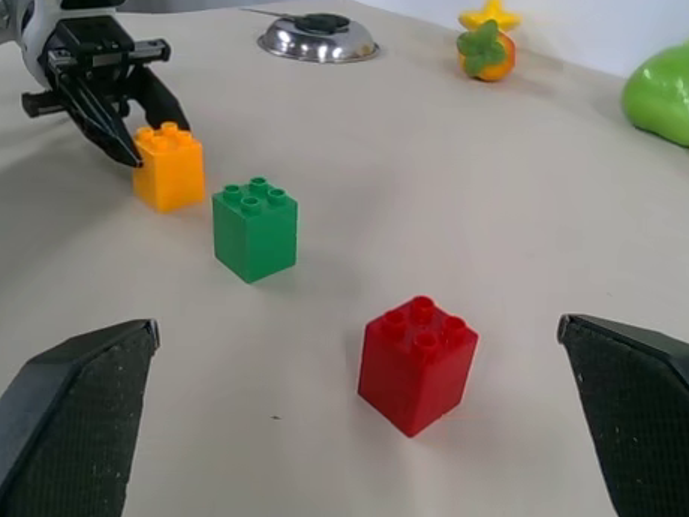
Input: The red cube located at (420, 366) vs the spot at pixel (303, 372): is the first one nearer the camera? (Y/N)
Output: Y
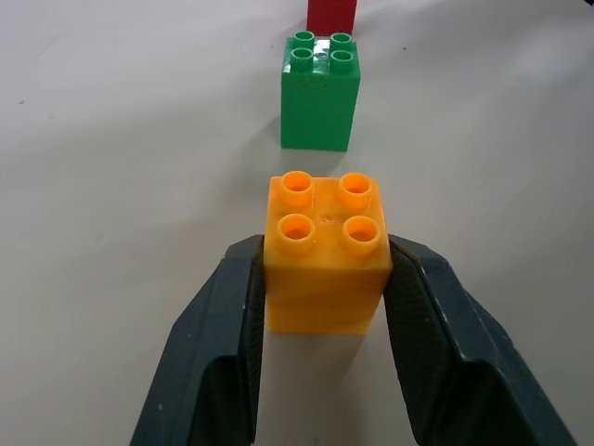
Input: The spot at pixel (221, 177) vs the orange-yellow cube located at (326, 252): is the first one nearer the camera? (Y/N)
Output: N
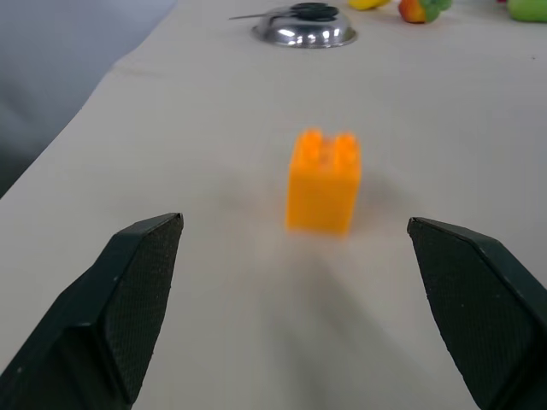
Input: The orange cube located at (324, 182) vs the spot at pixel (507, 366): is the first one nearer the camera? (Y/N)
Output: N
